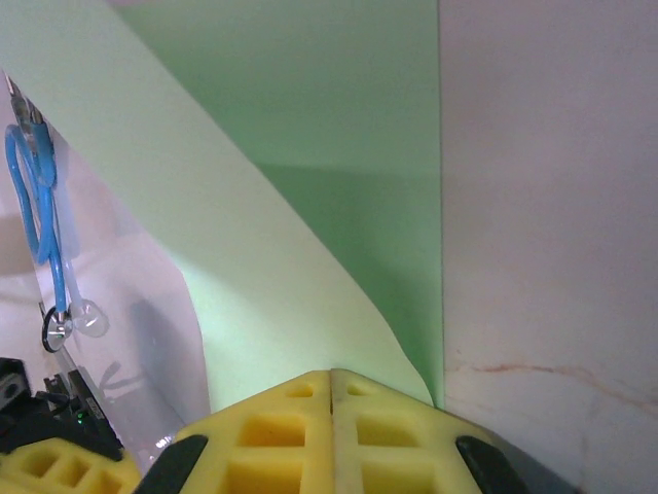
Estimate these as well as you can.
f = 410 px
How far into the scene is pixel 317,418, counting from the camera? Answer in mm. 69 mm
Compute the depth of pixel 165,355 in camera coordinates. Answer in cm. 19.5 cm
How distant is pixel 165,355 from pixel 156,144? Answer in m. 0.113 m
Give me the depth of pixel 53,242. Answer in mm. 344 mm
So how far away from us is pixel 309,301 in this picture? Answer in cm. 9.1 cm
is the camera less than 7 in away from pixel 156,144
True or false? true
